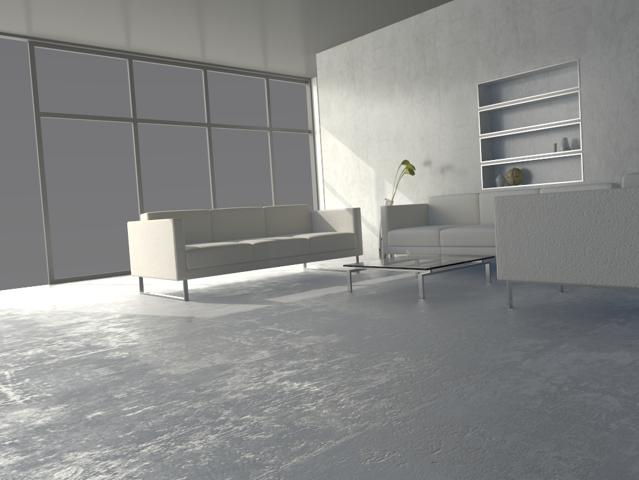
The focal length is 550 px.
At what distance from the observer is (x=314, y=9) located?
5.28m

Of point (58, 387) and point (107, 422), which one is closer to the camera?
point (107, 422)

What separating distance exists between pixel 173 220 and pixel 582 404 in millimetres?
2980

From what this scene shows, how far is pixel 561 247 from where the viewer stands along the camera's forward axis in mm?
2636

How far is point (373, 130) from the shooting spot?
616cm

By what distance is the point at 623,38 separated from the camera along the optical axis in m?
4.20

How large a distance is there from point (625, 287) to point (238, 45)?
198 inches

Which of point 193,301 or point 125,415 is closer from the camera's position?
point 125,415

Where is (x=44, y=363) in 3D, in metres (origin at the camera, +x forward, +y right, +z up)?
(2.37, -1.18, -0.53)

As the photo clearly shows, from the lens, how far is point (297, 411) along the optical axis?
5.26 feet

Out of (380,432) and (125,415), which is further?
(125,415)

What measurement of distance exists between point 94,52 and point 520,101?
4.44 m

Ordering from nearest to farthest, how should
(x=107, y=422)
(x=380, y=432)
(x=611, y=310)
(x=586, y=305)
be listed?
(x=380, y=432) < (x=107, y=422) < (x=611, y=310) < (x=586, y=305)

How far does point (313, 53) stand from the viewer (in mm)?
6733

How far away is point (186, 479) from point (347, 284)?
8.89ft

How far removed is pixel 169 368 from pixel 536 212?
1.85m

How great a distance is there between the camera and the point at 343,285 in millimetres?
4220

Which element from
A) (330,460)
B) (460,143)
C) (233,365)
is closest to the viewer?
(330,460)

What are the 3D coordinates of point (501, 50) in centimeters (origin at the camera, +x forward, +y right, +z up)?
(495, 163, 169)

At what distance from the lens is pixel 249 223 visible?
16.4ft

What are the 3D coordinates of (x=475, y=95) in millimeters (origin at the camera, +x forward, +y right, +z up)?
(5174, 1461, 1351)

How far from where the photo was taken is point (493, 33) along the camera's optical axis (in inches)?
197

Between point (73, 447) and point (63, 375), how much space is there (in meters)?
0.80
